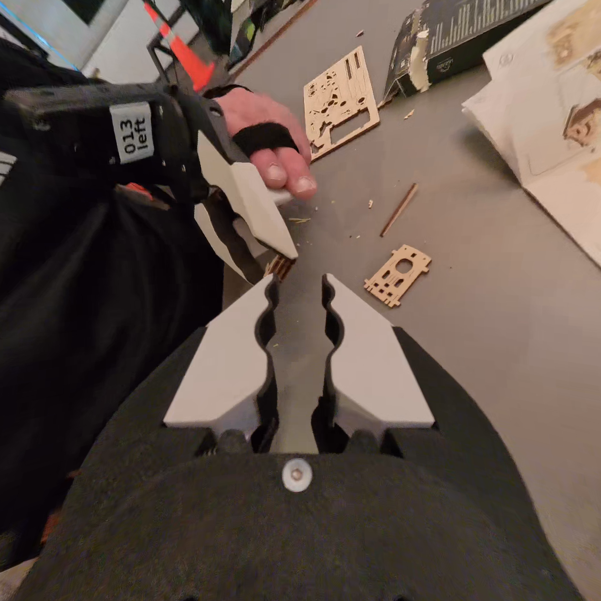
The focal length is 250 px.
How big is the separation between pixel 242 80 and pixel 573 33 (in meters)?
0.574

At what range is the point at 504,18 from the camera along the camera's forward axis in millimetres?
202

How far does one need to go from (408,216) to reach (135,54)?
4843 millimetres

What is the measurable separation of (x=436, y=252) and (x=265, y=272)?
133mm

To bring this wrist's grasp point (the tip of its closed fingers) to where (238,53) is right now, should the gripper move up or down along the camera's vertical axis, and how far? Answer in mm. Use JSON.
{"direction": "up", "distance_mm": 553}

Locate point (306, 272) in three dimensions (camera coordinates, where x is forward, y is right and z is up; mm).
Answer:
(260, 6, 29)

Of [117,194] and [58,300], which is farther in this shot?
[117,194]

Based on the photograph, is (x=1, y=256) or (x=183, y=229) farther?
(x=183, y=229)

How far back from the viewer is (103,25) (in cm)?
298.8

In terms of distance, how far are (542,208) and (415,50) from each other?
19.9cm

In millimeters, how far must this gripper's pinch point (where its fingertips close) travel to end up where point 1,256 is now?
229

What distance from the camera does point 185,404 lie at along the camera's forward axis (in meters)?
0.066

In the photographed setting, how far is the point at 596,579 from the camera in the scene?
0.360ft

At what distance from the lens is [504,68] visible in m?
0.150

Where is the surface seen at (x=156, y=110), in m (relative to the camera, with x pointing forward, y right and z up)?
(0.185, -0.105, 0.139)

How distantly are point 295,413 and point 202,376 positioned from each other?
159mm

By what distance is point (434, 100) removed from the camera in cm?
24.7

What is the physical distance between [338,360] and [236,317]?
4.3 cm

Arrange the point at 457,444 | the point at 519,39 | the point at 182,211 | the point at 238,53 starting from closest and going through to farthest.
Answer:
1. the point at 457,444
2. the point at 519,39
3. the point at 182,211
4. the point at 238,53

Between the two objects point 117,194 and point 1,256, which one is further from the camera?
point 117,194

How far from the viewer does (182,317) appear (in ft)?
0.898

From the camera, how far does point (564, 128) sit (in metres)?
0.157

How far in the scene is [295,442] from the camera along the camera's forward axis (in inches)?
8.04

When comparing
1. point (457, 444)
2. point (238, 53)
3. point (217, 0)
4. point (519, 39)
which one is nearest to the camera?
point (457, 444)

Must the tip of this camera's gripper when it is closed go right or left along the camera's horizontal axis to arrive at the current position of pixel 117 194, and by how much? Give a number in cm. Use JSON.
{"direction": "left", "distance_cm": 20.7}

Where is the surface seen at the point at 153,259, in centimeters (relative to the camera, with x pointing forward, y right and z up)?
(27.1, -15.7, 4.5)

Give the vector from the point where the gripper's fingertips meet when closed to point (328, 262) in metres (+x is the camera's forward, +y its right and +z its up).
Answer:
(0.097, 0.027, 0.023)
